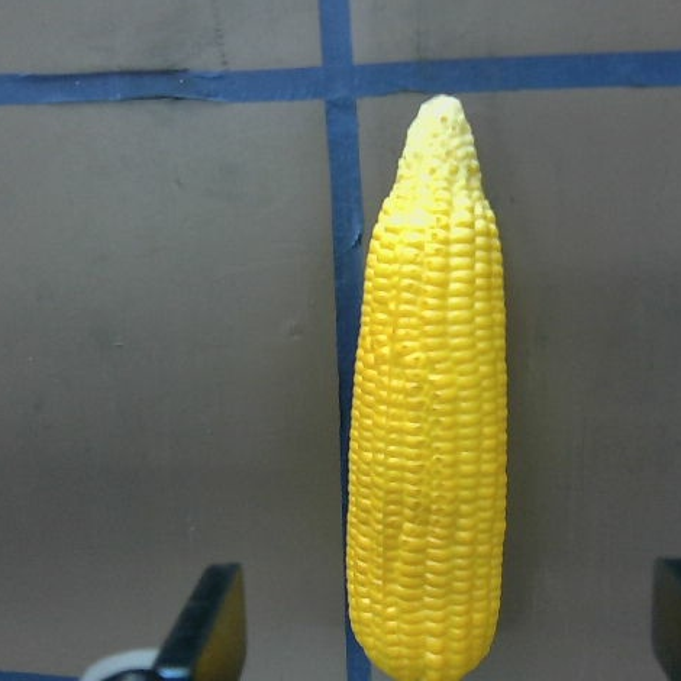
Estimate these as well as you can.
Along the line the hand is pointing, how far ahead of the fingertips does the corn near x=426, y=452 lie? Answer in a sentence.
For the fingertips to be even with the corn near x=426, y=452, the arm must advance 3.6 cm.

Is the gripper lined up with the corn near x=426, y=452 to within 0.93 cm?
no

